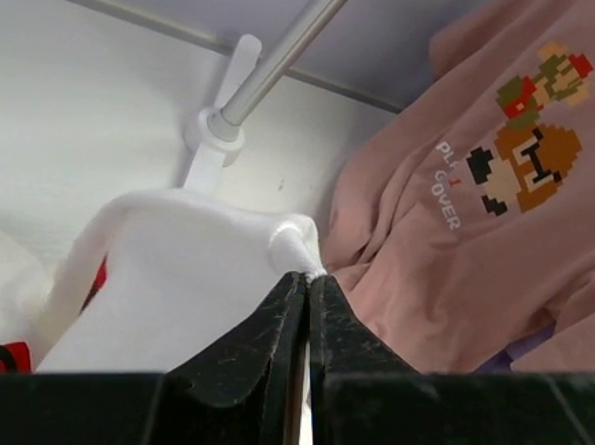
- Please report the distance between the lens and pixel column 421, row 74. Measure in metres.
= 0.830
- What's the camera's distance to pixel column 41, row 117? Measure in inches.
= 18.4
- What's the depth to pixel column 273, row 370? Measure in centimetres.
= 8.3
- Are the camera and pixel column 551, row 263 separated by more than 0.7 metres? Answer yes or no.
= No.
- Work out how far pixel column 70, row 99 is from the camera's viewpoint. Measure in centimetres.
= 49.5
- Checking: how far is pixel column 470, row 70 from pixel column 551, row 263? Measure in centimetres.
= 26.5
